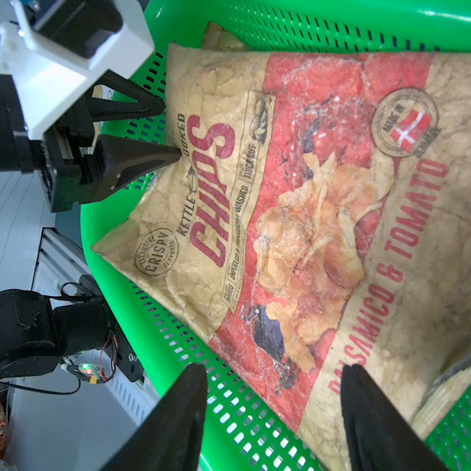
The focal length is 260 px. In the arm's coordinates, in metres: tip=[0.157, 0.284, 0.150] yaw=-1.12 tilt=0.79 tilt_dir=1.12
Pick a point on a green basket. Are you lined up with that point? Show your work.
Green basket: pixel (248, 437)
Spot straight below the gripper: (339, 334)
Gap right in the image ≈ -0.056 m
Gap up in the image ≈ -0.063 m
Image right, in the arm's axes = (cos(yaw), sin(yaw)) = (cos(-1.12), sin(-1.12)) = (0.436, -0.900)
Image up, in the arm's axes = (-sin(yaw), cos(yaw)) = (0.900, 0.436)
Move = gap right × image right + gap up × image up = -0.056 × (0.436, -0.900) + (-0.063) × (0.900, 0.436) = (-0.081, 0.023) m
New position = tip + move = (0.157, 0.284) + (-0.081, 0.023) = (0.076, 0.307) m
Distance to move = √((-0.081)² + 0.023²) = 0.084 m
Lined up (within 0.02 m)? 0.084 ≥ 0.02, so no
